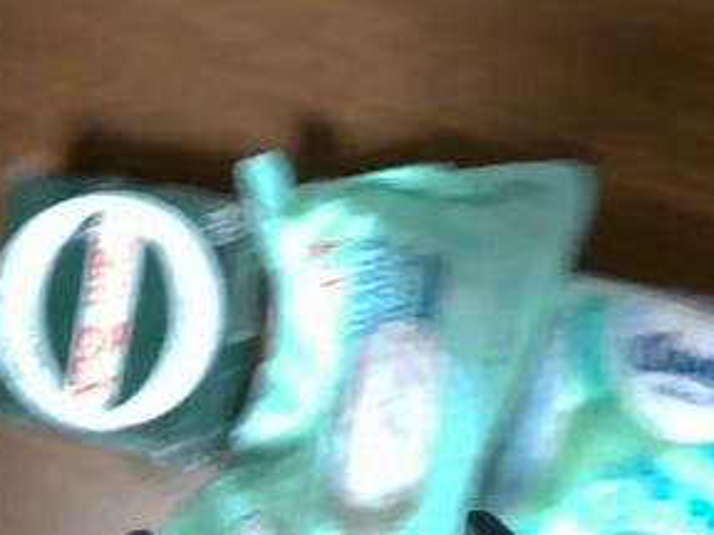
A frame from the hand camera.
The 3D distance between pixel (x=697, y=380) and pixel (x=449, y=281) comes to 5cm.
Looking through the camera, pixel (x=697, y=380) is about 17cm away.
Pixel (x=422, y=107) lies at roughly 20cm from the camera.
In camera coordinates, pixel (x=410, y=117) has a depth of 20cm.
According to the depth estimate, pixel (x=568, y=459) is 17cm from the camera.
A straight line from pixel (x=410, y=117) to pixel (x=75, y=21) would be 10cm long.
